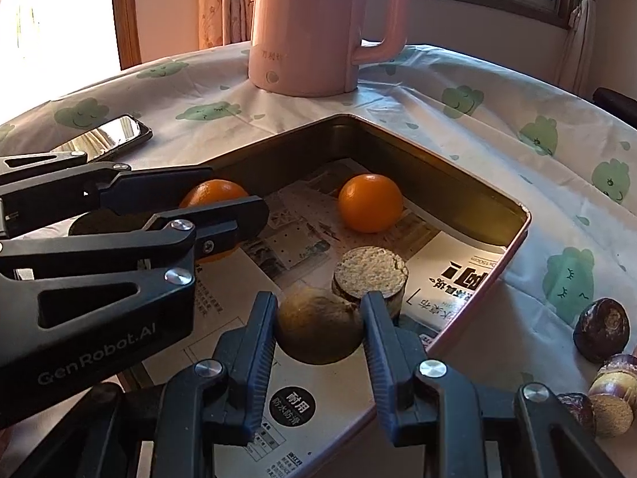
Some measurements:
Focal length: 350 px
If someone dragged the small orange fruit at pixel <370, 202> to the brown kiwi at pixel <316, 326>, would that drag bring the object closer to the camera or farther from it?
closer
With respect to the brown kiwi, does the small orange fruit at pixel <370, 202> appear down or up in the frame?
up
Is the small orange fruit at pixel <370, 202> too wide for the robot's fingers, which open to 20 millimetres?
yep
